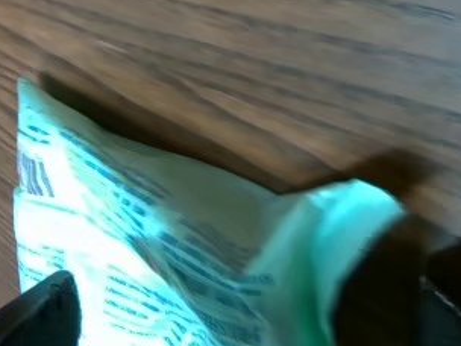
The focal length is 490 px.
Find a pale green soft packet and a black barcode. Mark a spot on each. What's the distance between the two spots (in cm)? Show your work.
Pale green soft packet: at (210, 260), depth ≈ 9.2 cm
Black barcode: at (34, 181), depth ≈ 13.3 cm
Offset in the image plane ≈ 5.1 cm
Depth offset = 13.3 - 9.2 = 4.1 cm
Distance = √(offset in the image plane² + depth offset²) = √(5.1² + 4.1²) = 6.5 cm
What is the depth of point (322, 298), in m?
0.087
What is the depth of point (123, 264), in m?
0.115
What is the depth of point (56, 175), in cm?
12.5
